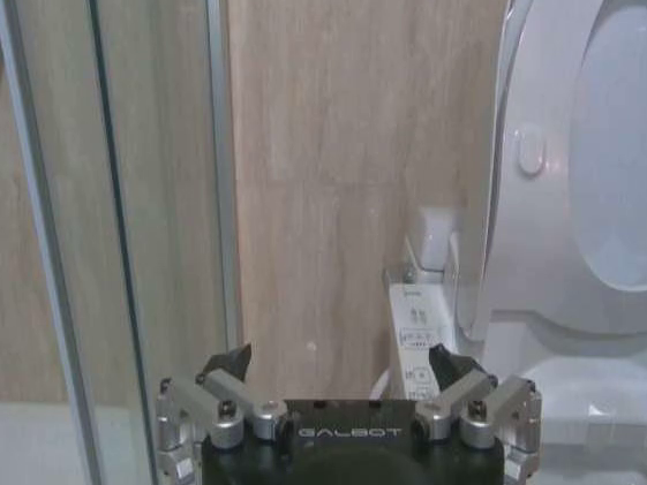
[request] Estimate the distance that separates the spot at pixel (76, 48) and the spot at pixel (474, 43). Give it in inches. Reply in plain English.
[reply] The real-world distance between the spot at pixel (76, 48) and the spot at pixel (474, 43) is approximately 26 inches.
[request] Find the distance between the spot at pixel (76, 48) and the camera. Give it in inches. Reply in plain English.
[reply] The depth of the spot at pixel (76, 48) is 13 inches.
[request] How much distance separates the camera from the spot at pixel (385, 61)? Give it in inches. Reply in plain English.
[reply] The depth at the spot at pixel (385, 61) is 28 inches.
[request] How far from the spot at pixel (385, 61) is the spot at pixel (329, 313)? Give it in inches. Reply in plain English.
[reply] From the spot at pixel (329, 313) to the spot at pixel (385, 61) it is 16 inches.
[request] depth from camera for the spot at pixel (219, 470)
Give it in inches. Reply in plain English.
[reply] The distance between the lens and the spot at pixel (219, 470) is 4 inches.
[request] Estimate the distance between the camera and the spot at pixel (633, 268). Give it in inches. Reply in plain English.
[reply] The distance between the lens and the spot at pixel (633, 268) is 19 inches.
